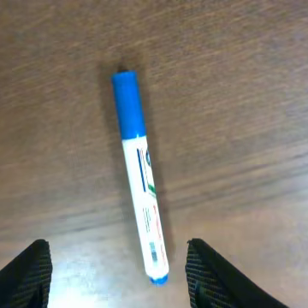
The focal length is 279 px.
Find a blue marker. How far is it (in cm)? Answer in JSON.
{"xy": [138, 183], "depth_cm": 16.8}
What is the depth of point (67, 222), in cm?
20.2
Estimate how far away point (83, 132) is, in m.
0.18
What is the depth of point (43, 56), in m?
0.17
